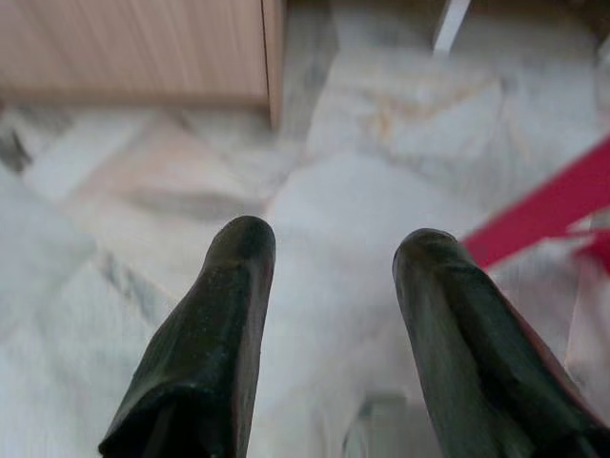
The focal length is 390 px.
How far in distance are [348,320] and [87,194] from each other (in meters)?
0.52

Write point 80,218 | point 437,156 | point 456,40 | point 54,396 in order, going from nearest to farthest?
point 54,396 → point 80,218 → point 437,156 → point 456,40

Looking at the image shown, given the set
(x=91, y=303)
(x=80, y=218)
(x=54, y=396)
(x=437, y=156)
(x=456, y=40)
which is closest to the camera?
(x=54, y=396)

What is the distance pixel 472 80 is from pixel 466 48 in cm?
10.5

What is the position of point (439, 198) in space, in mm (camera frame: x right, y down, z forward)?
(257, -59, 738)

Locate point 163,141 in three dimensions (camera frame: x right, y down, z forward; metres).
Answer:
(-0.284, -0.178, 0.785)

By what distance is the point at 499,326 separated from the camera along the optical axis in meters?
0.06

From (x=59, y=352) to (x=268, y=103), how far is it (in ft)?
1.75

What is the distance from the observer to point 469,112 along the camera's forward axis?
83.8 centimetres

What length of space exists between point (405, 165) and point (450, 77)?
0.910 ft

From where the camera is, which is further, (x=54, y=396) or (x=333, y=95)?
(x=333, y=95)

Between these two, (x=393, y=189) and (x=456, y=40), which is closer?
(x=393, y=189)

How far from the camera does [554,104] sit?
857 mm

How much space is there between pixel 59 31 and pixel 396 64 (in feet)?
2.16

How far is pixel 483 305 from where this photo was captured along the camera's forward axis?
66 mm

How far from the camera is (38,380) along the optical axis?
1.863 ft

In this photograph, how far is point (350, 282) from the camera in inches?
25.45

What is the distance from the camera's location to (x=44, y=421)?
545 millimetres

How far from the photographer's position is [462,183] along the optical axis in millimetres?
759

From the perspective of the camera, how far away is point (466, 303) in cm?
6.7

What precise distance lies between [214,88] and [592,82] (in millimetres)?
851

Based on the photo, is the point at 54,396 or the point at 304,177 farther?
the point at 304,177

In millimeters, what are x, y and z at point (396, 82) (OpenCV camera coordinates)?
(206, -328, 863)
